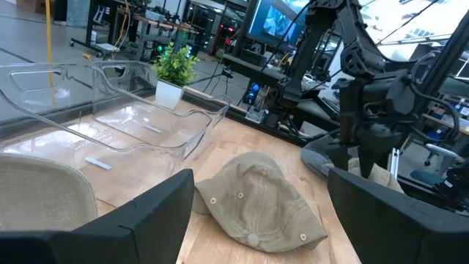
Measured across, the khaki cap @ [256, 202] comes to 5.5 in.
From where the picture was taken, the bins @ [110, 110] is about 19.1 in away.
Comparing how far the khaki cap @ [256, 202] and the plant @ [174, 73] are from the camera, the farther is the plant.
